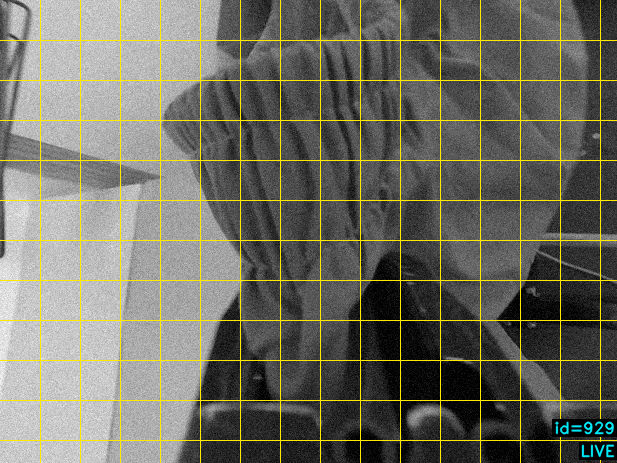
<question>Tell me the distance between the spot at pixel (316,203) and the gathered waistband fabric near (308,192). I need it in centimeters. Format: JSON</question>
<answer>{"value_cm": 0.2}</answer>
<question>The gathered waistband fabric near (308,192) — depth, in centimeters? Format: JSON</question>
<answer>{"value_cm": 6.1}</answer>
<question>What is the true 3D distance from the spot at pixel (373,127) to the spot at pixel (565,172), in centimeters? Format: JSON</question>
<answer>{"value_cm": 9.1}</answer>
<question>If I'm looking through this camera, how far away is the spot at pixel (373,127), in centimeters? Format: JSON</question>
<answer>{"value_cm": 6.2}</answer>
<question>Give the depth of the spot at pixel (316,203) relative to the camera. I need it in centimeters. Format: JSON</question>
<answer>{"value_cm": 6.1}</answer>
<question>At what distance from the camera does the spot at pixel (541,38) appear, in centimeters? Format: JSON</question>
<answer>{"value_cm": 11.6}</answer>
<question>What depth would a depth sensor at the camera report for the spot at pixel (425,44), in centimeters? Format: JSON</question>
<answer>{"value_cm": 10.7}</answer>
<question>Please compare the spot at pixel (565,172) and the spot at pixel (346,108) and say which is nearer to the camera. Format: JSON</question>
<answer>{"value": "spot at pixel (346,108)"}</answer>
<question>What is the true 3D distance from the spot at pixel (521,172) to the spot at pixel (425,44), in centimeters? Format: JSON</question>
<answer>{"value_cm": 4.7}</answer>
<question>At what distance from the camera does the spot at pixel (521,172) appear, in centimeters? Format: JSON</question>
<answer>{"value_cm": 11.3}</answer>
